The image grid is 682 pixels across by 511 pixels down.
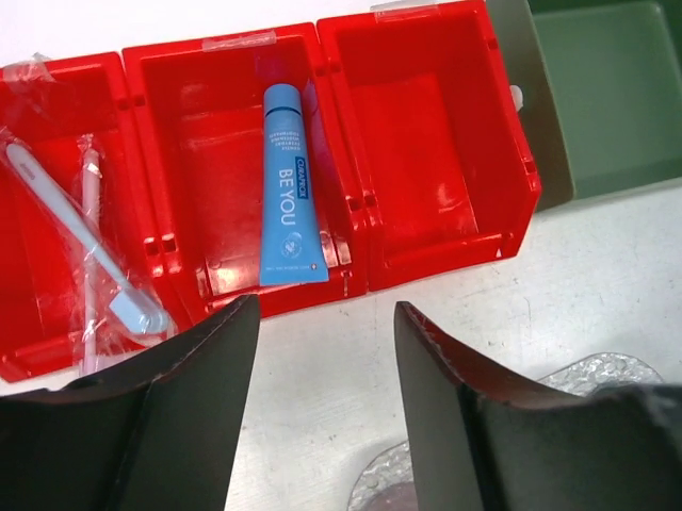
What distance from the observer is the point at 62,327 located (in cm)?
29.2

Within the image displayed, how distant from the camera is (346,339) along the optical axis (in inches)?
12.76

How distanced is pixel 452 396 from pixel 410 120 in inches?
12.25

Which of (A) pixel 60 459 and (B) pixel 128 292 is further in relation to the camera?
(B) pixel 128 292

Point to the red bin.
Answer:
(426, 240)

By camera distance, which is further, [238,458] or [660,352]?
[660,352]

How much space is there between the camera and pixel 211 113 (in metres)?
0.324

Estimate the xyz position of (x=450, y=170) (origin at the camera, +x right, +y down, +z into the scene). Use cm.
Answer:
(9.2, -7.4, 34.6)

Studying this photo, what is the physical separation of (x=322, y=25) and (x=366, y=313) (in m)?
0.204

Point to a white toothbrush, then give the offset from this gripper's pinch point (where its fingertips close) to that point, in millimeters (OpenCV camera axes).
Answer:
(54, 199), offset (-185, -58, 128)

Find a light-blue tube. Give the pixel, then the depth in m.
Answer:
(289, 186), 0.287 m

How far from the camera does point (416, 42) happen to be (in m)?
0.300

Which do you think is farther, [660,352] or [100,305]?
[660,352]

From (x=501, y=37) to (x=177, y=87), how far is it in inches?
9.90

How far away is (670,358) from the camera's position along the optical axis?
0.357 meters

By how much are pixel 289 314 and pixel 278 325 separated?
0.44 inches

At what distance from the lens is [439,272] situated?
1.006 ft

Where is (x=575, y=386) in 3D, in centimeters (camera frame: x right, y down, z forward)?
(19.5, 10.4, 34.2)

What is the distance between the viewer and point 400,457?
0.317 m

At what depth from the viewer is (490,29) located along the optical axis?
28.3cm
